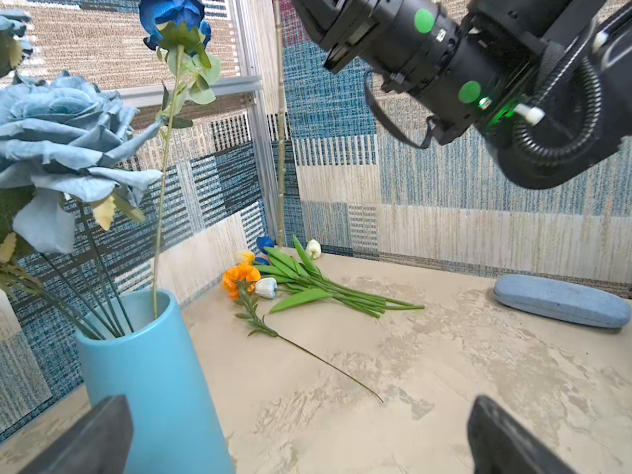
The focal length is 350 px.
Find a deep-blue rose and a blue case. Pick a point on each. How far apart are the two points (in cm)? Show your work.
Deep-blue rose: at (174, 6), depth ≈ 35.3 cm
Blue case: at (583, 305), depth ≈ 48.0 cm
Offset across the image ≈ 60.4 cm
Depth offset = 48.0 - 35.3 = 12.7 cm
Total distance = √(offset across the image² + depth offset²) = √(60.4² + 12.7²) = 61.7 cm
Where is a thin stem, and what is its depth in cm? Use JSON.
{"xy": [278, 335], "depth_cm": 56.6}
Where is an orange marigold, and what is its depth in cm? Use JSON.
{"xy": [244, 272], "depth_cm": 68.8}
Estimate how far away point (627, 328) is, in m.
0.470
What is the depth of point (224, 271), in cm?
82.1
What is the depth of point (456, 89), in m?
0.259
